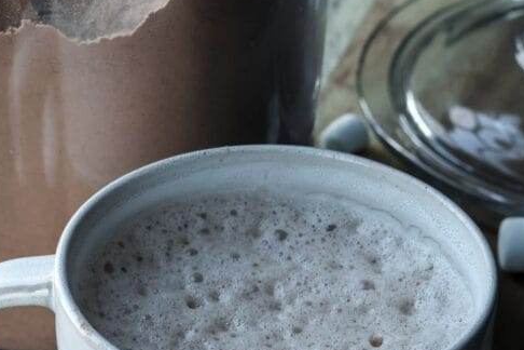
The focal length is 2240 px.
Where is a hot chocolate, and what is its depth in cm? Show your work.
Location: (275, 293)
Edge pixels: (80, 285), (471, 299)
Size in the image = sqrt((471 - 80)**2 + (299 - 285)**2) = 391 px
Physical size ~ 8.0 cm
Depth = focal length * physical size / size in the image = 2240 * 8.0 / 391 = 45.8 cm
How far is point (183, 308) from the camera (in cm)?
45.2
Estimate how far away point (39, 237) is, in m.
0.518
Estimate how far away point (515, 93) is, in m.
0.628
